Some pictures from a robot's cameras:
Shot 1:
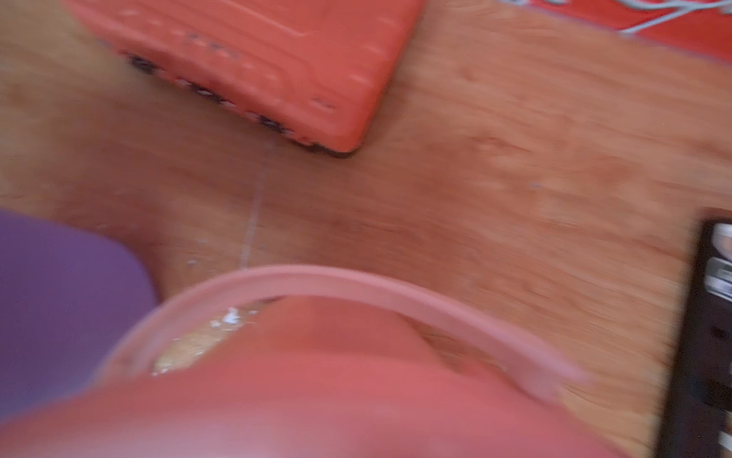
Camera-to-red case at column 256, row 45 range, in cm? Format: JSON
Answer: {"value_cm": 22.1}
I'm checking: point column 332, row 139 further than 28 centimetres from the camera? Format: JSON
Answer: {"value": false}
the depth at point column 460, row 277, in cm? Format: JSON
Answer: {"value_cm": 25.0}
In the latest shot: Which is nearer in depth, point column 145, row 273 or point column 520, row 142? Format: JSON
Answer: {"value": "point column 145, row 273"}
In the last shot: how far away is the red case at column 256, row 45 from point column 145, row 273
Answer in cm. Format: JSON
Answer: {"value_cm": 19.5}
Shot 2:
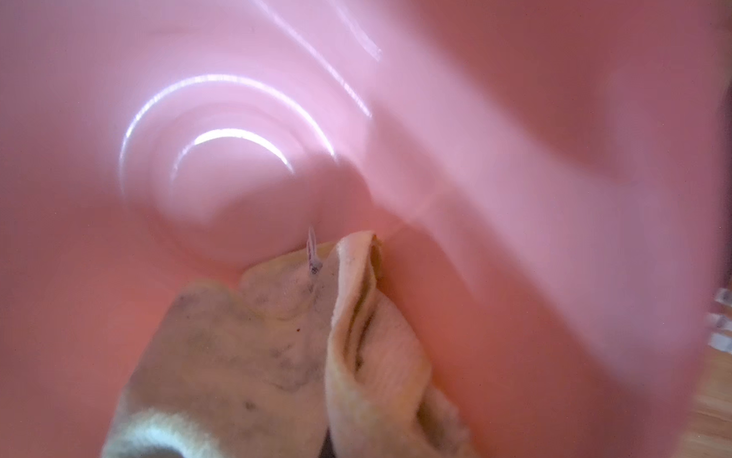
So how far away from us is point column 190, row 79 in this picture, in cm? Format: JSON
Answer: {"value_cm": 9.4}
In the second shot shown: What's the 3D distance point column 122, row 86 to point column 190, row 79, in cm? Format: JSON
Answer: {"value_cm": 2.0}
